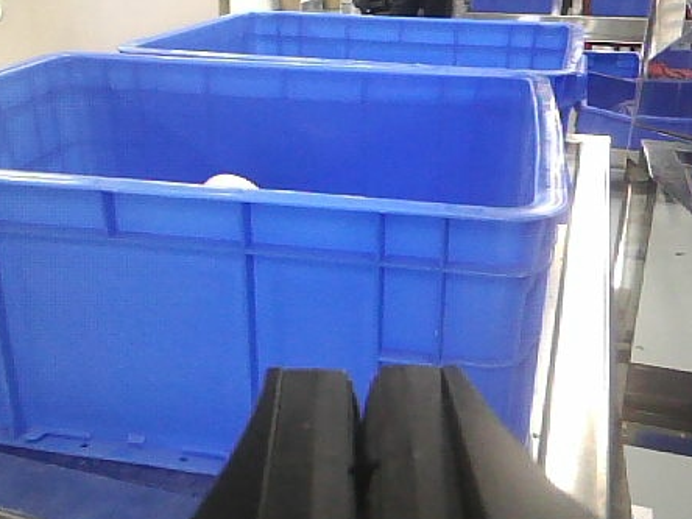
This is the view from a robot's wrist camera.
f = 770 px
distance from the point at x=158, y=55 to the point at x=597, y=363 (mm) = 468
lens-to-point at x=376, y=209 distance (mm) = 341
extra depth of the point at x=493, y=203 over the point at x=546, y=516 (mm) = 560
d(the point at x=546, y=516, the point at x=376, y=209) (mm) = 264
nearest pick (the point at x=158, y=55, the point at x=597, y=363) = point at x=597, y=363
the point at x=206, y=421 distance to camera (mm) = 412
